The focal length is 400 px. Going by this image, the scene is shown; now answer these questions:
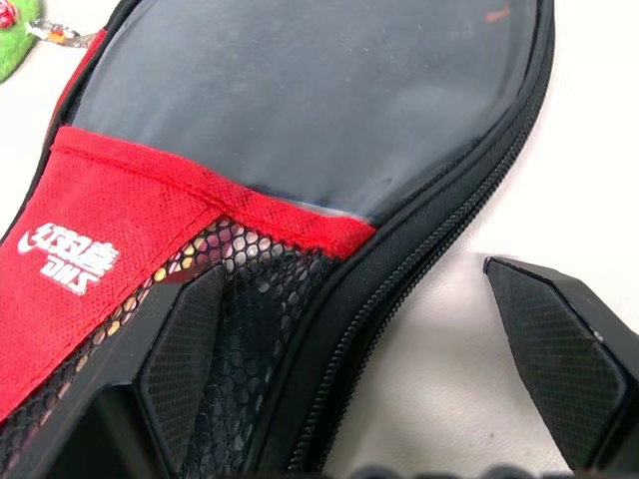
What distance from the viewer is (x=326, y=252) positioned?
0.306 feet

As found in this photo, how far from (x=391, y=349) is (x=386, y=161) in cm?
5.0

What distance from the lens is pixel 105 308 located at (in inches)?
3.95

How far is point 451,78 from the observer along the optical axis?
0.11 metres

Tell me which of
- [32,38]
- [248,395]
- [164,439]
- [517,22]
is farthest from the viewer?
[32,38]

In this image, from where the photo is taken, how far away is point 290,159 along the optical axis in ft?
0.37

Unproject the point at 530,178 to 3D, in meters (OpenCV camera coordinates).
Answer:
(0.061, -0.017, 0.109)

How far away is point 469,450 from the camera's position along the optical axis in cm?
9.0

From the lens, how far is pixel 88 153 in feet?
0.41

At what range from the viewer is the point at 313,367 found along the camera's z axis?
87mm

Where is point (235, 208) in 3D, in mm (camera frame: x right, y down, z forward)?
(-22, -8, 104)

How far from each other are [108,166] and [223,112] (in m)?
0.04

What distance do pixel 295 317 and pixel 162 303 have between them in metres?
0.03

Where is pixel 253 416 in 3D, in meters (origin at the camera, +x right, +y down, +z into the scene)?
(-0.014, 0.039, 0.085)

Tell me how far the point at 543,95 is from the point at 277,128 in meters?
0.08

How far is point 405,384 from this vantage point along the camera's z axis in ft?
0.32

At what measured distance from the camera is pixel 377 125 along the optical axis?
109 mm

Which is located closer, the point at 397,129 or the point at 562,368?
the point at 562,368

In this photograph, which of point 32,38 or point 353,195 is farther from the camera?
point 32,38

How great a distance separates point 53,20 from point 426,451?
0.28 metres

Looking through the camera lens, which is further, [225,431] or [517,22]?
[517,22]

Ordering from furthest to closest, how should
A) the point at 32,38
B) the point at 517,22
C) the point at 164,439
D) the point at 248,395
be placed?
the point at 32,38, the point at 517,22, the point at 248,395, the point at 164,439
